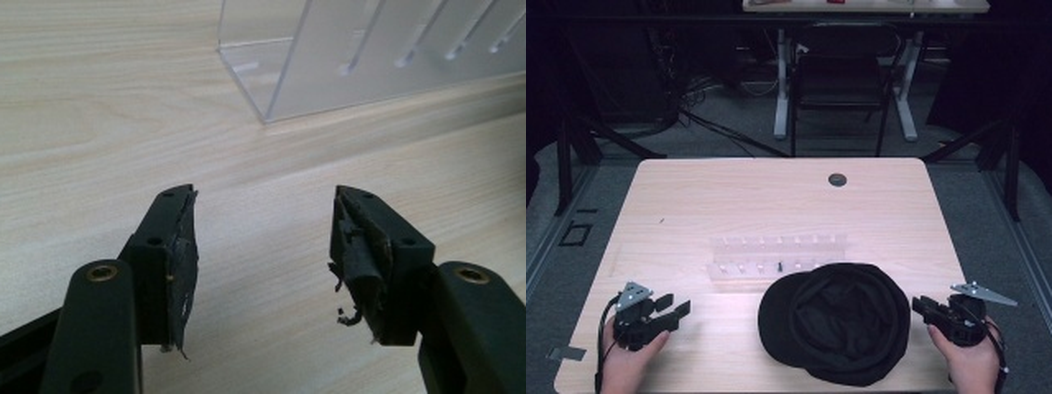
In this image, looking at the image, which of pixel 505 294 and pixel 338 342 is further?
pixel 338 342

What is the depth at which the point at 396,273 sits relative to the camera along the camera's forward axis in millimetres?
76

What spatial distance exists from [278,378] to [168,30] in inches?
8.00

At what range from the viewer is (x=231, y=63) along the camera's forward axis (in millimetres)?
213

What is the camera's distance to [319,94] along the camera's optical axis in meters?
0.19

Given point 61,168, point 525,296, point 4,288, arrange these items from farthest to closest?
point 525,296
point 61,168
point 4,288

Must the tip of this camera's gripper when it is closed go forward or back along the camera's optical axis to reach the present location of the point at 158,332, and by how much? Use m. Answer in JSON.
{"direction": "back", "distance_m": 0.038}

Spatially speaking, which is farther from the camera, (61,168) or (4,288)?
(61,168)

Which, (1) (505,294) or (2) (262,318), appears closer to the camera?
(1) (505,294)

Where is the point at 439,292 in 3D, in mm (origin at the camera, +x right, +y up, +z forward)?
(33, -18, 71)

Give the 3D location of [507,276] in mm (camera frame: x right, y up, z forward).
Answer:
(115, -38, 178)

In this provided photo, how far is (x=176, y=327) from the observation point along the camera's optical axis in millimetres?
77

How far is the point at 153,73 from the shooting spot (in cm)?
19.4

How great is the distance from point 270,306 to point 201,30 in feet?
0.59

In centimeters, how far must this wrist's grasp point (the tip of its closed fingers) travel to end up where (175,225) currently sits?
3.9

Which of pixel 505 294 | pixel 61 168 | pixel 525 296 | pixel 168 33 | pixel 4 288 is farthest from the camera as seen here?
pixel 168 33

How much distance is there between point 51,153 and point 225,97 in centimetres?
9.4

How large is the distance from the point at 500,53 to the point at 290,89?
0.536ft

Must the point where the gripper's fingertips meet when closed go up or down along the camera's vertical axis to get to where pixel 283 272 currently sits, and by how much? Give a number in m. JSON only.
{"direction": "down", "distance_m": 0.024}

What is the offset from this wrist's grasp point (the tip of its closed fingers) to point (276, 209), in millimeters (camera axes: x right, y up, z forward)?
(5, 1, 51)

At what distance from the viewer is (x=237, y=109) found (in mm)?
195

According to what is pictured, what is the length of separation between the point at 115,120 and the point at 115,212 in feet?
0.17

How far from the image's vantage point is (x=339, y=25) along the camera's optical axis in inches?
6.00

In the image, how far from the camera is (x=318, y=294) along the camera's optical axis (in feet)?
0.48

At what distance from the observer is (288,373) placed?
4.94 inches

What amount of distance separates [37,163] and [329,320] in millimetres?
138

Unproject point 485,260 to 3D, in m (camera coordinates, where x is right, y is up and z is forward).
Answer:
(0.107, -0.031, 0.180)
